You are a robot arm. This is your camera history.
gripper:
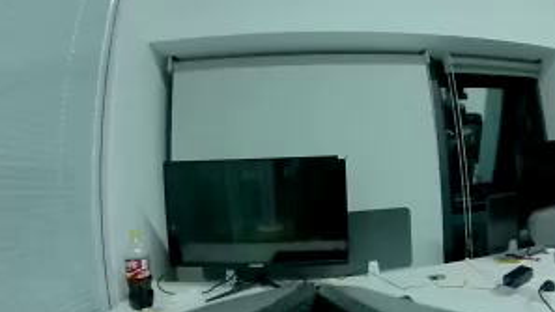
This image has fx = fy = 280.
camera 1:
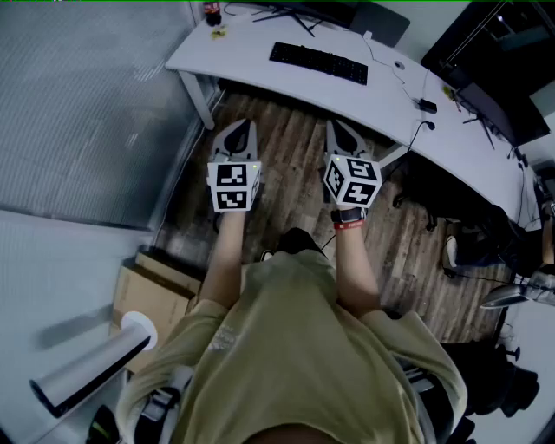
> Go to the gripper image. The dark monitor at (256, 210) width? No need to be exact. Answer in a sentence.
The dark monitor at (256, 210) has a width of 349 mm.
